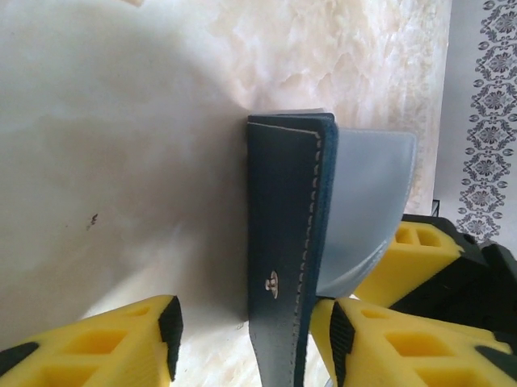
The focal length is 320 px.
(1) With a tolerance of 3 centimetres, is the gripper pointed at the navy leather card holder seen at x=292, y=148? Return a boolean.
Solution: false
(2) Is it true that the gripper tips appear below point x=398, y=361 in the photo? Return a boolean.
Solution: False.
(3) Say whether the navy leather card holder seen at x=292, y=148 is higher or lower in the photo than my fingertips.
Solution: The navy leather card holder seen at x=292, y=148 is higher in the photo.
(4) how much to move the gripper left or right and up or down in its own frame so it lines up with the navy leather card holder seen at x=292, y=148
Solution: It's 0.4 inches right and 1.8 inches up in the gripper's frame.
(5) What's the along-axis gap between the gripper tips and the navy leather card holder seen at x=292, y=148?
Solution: I'd say 0.6 inches.
